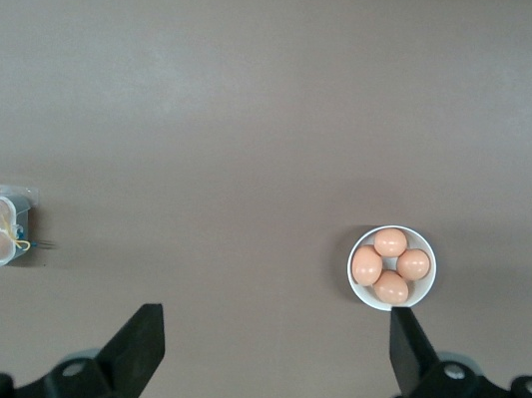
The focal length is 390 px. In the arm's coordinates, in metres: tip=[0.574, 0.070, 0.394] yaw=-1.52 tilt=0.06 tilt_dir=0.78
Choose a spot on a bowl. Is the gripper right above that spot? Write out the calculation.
Bowl: at (419, 287)
Spot straight below the gripper: (306, 194)
Error right in the picture: about 0.155 m
Error up in the picture: about -0.126 m
Picture right, in the arm's axes = (cos(yaw), sin(yaw)) = (cos(-1.52), sin(-1.52)) = (0.051, -0.999)
Picture up, in the arm's axes = (-sin(yaw), cos(yaw)) = (0.999, 0.051)
Move = error right * picture right + error up * picture up = 0.155 * (0.051, -0.999) + (-0.126) * (0.999, 0.051) = (-0.118, -0.161) m
Target = tip + move = (0.574, 0.070) + (-0.118, -0.161) = (0.456, -0.091) m
Distance to move = sqrt((-0.118)^2 + (-0.161)^2) = 0.200 m
Lined up (within 0.02 m)? 0.200 >= 0.02, so no
